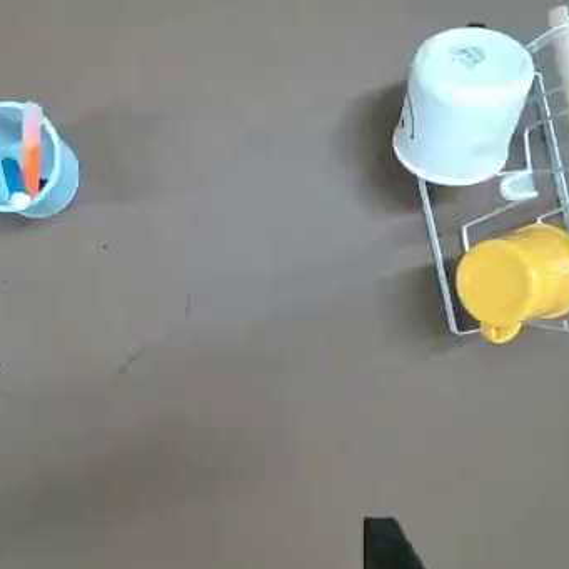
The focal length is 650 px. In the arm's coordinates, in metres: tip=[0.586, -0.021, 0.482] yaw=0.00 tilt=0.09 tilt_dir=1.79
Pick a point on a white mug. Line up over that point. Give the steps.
White mug: pixel (473, 72)
Going straight down, the gripper lands at: (217, 340)
Error right in the picture ≈ 0.193 m
Error up in the picture ≈ 0.208 m
Picture right, in the arm's axes = (cos(yaw), sin(yaw)) = (cos(0.00), sin(0.00)) = (1.000, 0.000)
Picture up, in the arm's axes = (-sin(yaw), cos(yaw)) = (0.000, 1.000)
Move = error right × picture right + error up × picture up = 0.193 × (1.000, 0.000) + 0.208 × (0.000, 1.000) = (0.193, 0.208) m
Goal = tip + move = (0.586, -0.021) + (0.193, 0.208) = (0.779, 0.187) m
Distance to move = √(0.193² + 0.208²) = 0.284 m
Lined up to begin with (within 0.02 m)? 0.284 ≥ 0.02, so no
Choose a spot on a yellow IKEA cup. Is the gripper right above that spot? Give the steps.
Yellow IKEA cup: pixel (524, 276)
Going straight down, the gripper lands at: (217, 340)
Error right in the picture ≈ 0.224 m
Error up in the picture ≈ 0.059 m
Picture right, in the arm's axes = (cos(yaw), sin(yaw)) = (cos(0.00), sin(0.00)) = (1.000, 0.000)
Picture up, in the arm's axes = (-sin(yaw), cos(yaw)) = (0.000, 1.000)
Move = error right × picture right + error up × picture up = 0.224 × (1.000, 0.000) + 0.059 × (0.000, 1.000) = (0.224, 0.059) m
Goal = tip + move = (0.586, -0.021) + (0.224, 0.059) = (0.810, 0.038) m
Distance to move = √(0.224² + 0.059²) = 0.232 m
Lined up (within 0.02 m)? 0.232 ≥ 0.02, so no
